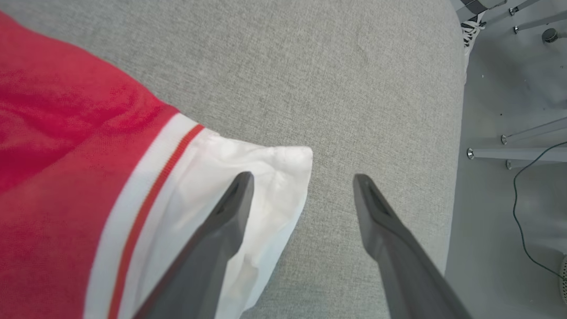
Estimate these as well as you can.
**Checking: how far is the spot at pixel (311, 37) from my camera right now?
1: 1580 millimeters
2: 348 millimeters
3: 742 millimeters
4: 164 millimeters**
4

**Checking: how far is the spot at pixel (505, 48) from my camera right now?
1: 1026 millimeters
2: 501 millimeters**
1

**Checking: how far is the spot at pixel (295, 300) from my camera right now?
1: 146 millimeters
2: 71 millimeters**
1

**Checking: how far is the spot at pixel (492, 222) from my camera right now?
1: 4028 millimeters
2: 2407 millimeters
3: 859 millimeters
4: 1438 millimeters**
3

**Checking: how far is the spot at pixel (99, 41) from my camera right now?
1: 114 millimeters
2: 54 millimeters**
1

